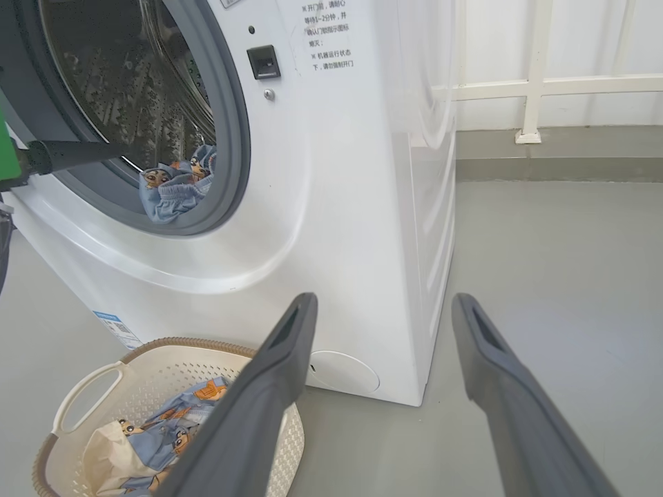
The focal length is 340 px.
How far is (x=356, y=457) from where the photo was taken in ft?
1.475

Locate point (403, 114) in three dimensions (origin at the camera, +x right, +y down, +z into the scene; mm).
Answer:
(54, -100, 253)

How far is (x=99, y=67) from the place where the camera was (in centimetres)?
52.4

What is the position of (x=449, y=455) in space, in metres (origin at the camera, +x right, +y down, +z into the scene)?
(0.150, 0.267, 0.422)

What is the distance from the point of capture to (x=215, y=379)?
1.691 ft

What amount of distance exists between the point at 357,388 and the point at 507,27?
3.146 feet

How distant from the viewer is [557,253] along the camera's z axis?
2.188ft

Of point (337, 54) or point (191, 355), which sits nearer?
point (337, 54)

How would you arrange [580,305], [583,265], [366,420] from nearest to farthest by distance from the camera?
[366,420] → [580,305] → [583,265]

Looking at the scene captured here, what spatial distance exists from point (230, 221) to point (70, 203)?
0.242m

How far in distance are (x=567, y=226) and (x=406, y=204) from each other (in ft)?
2.159

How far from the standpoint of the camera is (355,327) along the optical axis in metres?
0.388

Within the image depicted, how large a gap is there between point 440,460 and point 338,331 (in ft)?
0.712

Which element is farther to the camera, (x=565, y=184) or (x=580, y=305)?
(x=565, y=184)

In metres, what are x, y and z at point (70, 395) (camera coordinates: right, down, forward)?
(-0.323, 0.183, 0.450)

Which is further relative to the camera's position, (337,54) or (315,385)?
(315,385)

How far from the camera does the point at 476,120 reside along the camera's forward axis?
1.049 metres

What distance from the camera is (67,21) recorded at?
1.456ft

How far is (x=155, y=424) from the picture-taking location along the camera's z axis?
0.474 metres

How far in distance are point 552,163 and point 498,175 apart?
5.70 inches

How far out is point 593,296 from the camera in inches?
22.14

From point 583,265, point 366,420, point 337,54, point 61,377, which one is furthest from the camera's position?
point 61,377

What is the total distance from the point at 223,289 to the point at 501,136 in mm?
982
